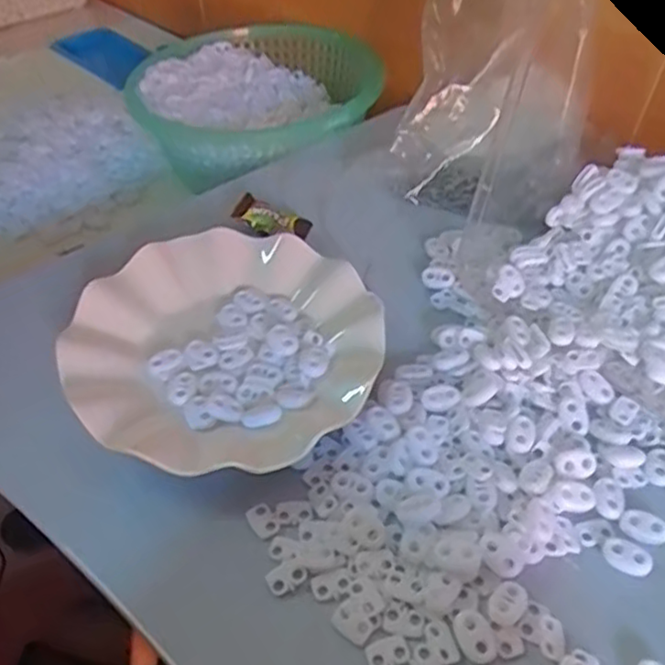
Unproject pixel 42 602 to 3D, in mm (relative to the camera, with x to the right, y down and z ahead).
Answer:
(-427, 397, 1015)

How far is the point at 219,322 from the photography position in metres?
0.423

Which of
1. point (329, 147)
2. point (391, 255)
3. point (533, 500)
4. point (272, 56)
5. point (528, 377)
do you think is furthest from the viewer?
point (272, 56)

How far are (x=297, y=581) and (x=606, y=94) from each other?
0.375 metres

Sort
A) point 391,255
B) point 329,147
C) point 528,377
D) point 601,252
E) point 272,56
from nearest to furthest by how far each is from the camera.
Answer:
point 528,377, point 601,252, point 391,255, point 329,147, point 272,56

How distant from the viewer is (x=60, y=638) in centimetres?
104.9

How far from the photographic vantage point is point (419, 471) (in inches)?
13.78

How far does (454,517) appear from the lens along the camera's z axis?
33.4cm

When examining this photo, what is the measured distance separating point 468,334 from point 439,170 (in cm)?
16.0

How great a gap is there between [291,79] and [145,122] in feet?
0.503

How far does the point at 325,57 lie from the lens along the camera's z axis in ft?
2.173

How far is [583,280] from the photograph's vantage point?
43.9 centimetres

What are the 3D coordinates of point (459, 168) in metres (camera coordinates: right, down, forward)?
(0.095, -0.122, 0.516)

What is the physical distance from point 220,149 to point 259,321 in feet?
0.694

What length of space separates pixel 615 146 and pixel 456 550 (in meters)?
0.311

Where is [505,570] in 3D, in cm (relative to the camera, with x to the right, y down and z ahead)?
(7.9, 10.9, 31.7)

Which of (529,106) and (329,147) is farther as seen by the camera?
(329,147)

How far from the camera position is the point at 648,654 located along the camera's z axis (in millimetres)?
295

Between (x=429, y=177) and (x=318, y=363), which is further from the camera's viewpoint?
(x=429, y=177)

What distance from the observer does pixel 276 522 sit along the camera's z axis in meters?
0.338

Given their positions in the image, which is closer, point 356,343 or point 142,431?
point 142,431

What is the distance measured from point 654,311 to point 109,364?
32.2 centimetres

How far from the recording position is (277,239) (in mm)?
461
